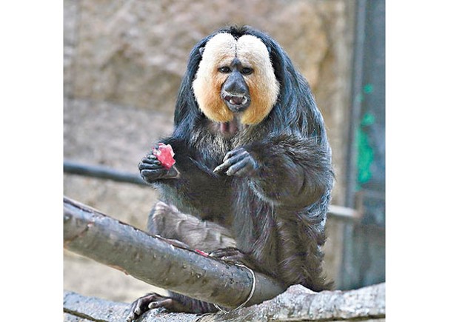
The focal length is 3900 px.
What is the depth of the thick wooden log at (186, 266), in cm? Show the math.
Edges: (63, 214), (275, 297)
Real span ≈ 23.4 cm
Span in the image = √((275 − 63)² + (297 − 214)²) = 228 px
Distance from the camera = focal length × real span / span in the image = 3900 × 23.4 / 228 = 400.3 cm
